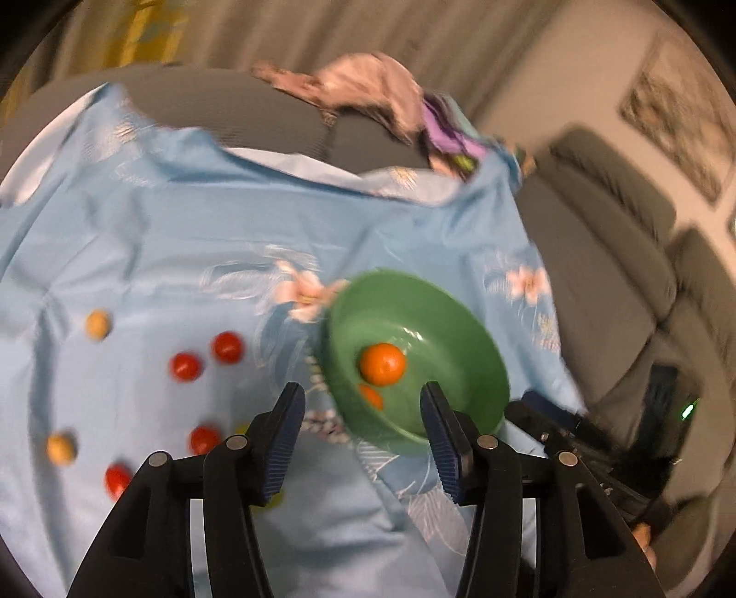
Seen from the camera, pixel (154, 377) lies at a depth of 19.7 cm.
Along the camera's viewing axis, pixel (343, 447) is 20.9 cm out.
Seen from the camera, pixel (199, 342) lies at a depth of 24.1 cm.
